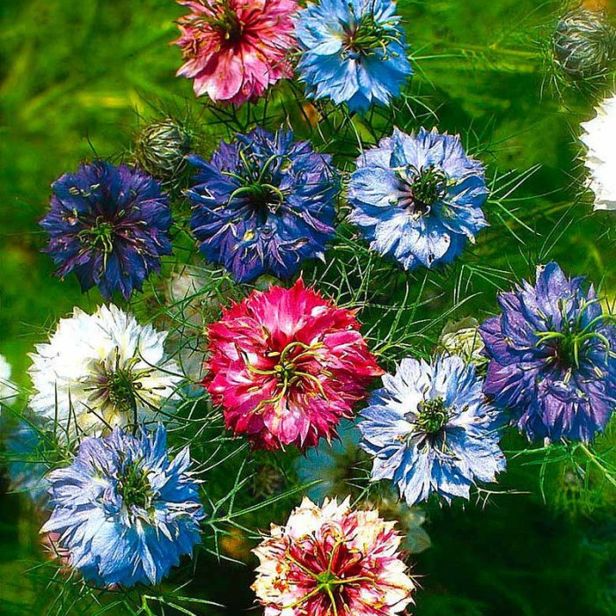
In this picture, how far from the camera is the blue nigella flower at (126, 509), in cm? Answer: About 31.3cm.
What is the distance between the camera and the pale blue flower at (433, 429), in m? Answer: 0.316m, roughly.
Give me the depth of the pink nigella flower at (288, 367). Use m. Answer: I'd say 0.315m.
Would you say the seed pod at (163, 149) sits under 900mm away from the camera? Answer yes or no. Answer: Yes
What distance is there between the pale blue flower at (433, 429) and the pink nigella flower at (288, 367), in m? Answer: Roughly 0.039m in a straight line.
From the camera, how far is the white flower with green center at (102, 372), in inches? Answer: It's about 13.6in away.
